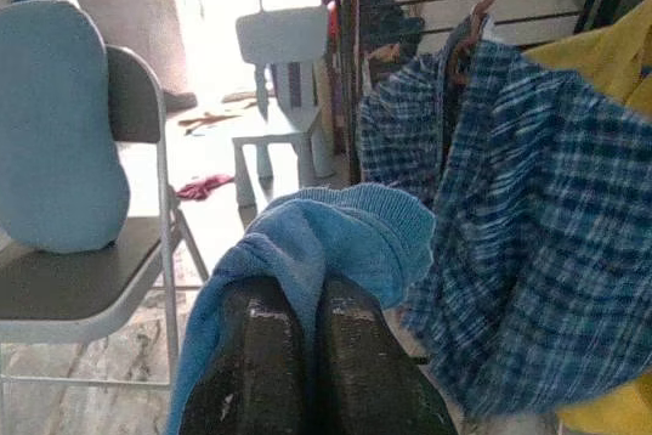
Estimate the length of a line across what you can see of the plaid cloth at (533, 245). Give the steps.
Real size ≈ 30.2 cm
Opposite edges: (479, 45), (576, 401)
Apparent size = √((576 − 479)² + (401 − 45)²) = 369 px
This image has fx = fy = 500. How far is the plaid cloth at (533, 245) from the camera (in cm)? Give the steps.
Depth = focal length × real size ÷ apparent size = 500 × 30.2 ÷ 369 = 40.9 cm
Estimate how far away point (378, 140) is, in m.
0.511
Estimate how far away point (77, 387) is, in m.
1.179
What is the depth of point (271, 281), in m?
0.086
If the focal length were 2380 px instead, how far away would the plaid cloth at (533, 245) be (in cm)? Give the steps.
Depth = focal length × real size ÷ apparent size = 2380 × 30.2 ÷ 369 = 194.8 cm
